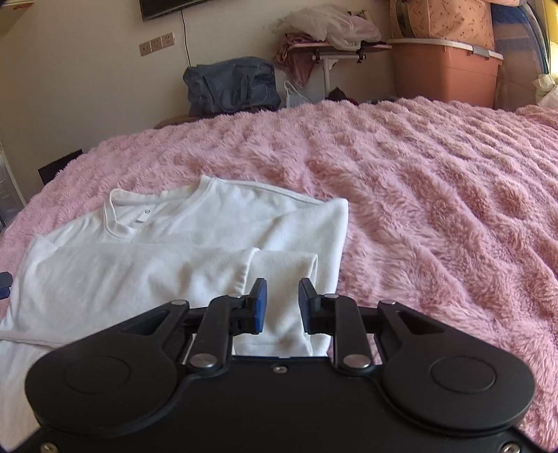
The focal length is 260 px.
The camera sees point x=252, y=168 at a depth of 39 cm.
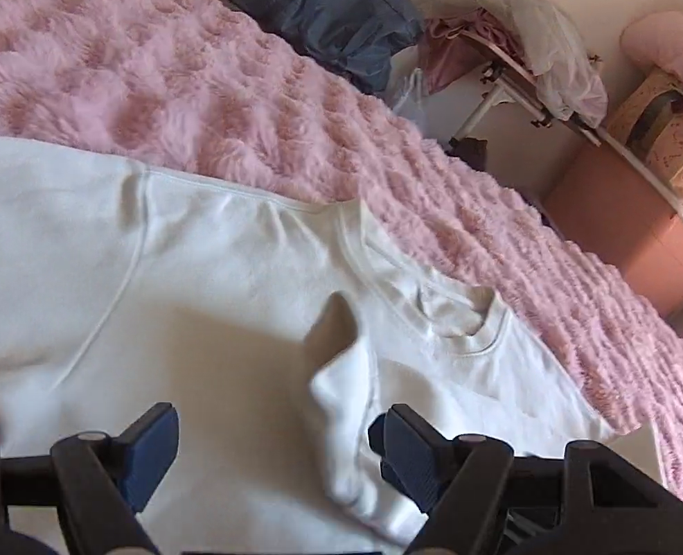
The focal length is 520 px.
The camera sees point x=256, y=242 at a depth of 35 cm.
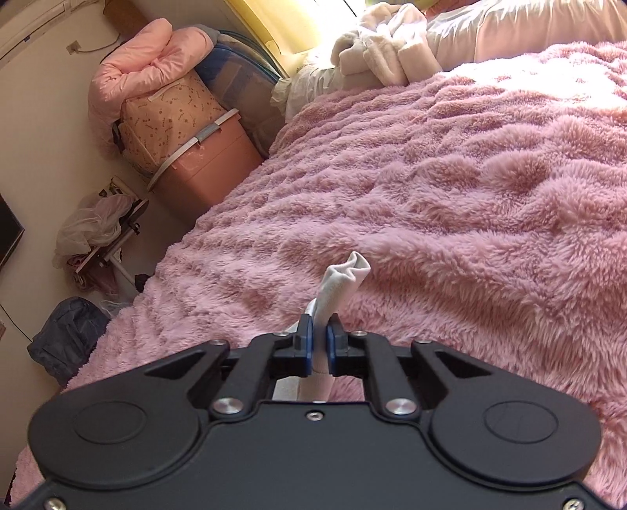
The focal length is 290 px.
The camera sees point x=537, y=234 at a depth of 17 cm.
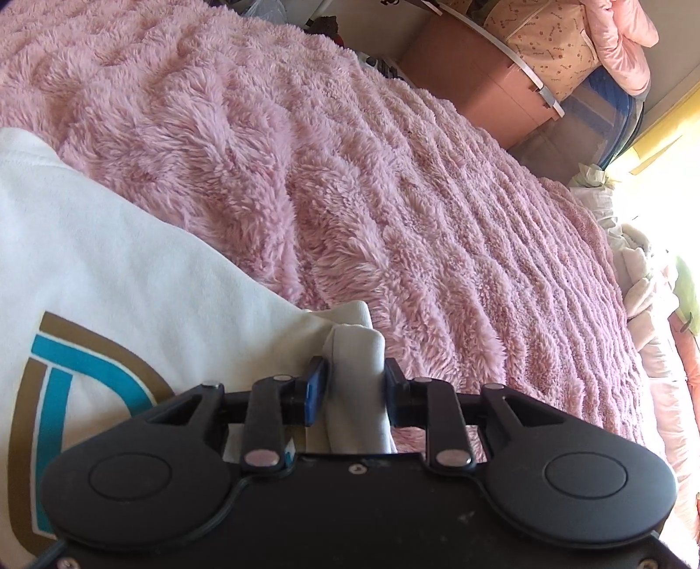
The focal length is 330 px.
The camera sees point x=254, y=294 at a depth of 16 cm.
